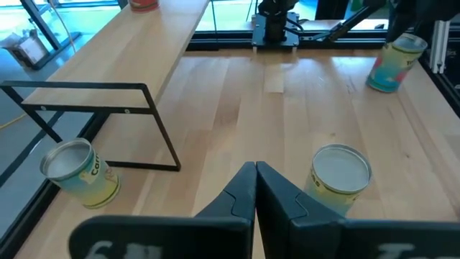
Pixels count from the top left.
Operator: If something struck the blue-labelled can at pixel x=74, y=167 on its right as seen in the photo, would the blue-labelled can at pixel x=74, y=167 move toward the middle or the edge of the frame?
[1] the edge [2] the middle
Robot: 1
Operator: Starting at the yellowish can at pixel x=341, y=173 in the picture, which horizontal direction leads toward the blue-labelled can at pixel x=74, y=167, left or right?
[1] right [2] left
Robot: 2
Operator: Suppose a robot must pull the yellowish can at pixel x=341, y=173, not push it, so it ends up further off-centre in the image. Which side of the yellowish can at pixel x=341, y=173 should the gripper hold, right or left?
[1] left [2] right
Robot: 2
